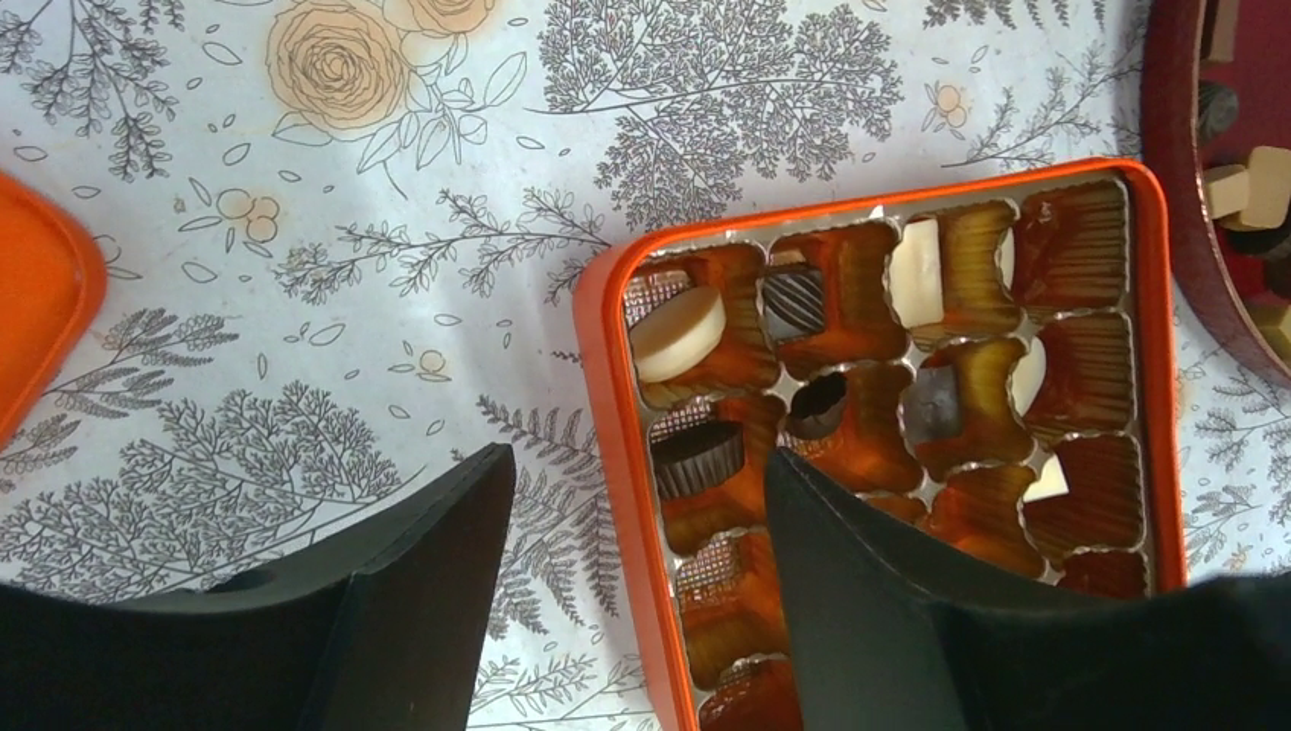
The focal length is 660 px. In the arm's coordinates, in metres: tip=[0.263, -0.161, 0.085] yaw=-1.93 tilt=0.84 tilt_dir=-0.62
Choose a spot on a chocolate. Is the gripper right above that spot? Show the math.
Chocolate: at (696, 456)
Where the gripper would land: (594, 422)
Gap right in the picture ≈ 0.032 m
Gap up in the picture ≈ -0.012 m
Picture right, in the arm's axes = (cos(yaw), sin(yaw)) = (cos(-1.93), sin(-1.93)) = (-0.352, -0.936)
Picture up, in the arm's axes = (-sin(yaw), cos(yaw)) = (0.936, -0.352)
Move = gap right × picture right + gap up × picture up = 0.032 × (-0.352, -0.936) + (-0.012) × (0.936, -0.352) = (-0.022, -0.026) m
Goal = tip + move = (0.263, -0.161) + (-0.022, -0.026) = (0.241, -0.187) m
Length of the move = √((-0.022)² + (-0.026)²) = 0.034 m
Lined up (within 0.02 m)? 0.034 ≥ 0.02, so no
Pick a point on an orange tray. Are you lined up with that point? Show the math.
Orange tray: at (1090, 539)
Where the gripper would land: (594, 422)
Gap right in the picture ≈ 0.178 m
Gap up in the picture ≈ -0.047 m
Picture right, in the arm's axes = (cos(yaw), sin(yaw)) = (cos(-1.93), sin(-1.93)) = (-0.352, -0.936)
Picture up, in the arm's axes = (-sin(yaw), cos(yaw)) = (0.936, -0.352)
Move = gap right × picture right + gap up × picture up = 0.178 × (-0.352, -0.936) + (-0.047) × (0.936, -0.352) = (-0.107, -0.150) m
Goal = tip + move = (0.263, -0.161) + (-0.107, -0.150) = (0.156, -0.311) m
Length of the move = √((-0.107)² + (-0.150)²) = 0.184 m
Lined up (within 0.02 m)? 0.184 ≥ 0.02, so no
